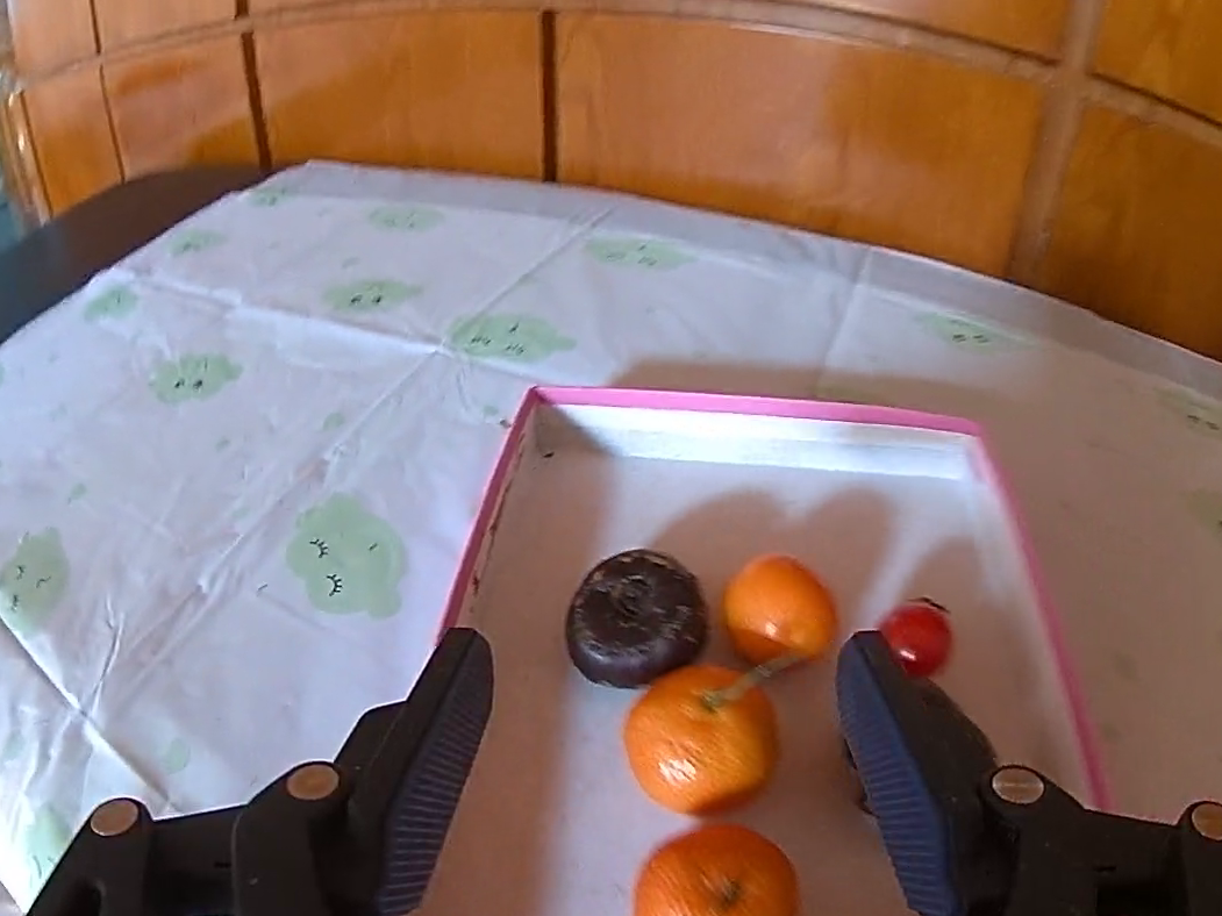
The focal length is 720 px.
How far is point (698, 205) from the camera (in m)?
0.530
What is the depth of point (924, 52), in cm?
39.9
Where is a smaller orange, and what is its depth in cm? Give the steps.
Location: (779, 610)
Edge pixels: (720, 614), (835, 602)
Apparent span = √((835 − 720)² + (614 − 602)²) = 116 px
Physical span ≈ 3.4 cm
Depth = focal length × physical span / apparent span = 720 × 3.4 / 116 = 21.1 cm
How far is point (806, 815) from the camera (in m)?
0.180
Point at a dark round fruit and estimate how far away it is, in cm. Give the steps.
Location: (636, 614)
Edge pixels: (568, 650), (699, 586)
Apparent span = √((699 − 568)² + (650 − 586)²) = 146 px
Physical span ≈ 4.3 cm
Depth = focal length × physical span / apparent span = 720 × 4.3 / 146 = 21.2 cm
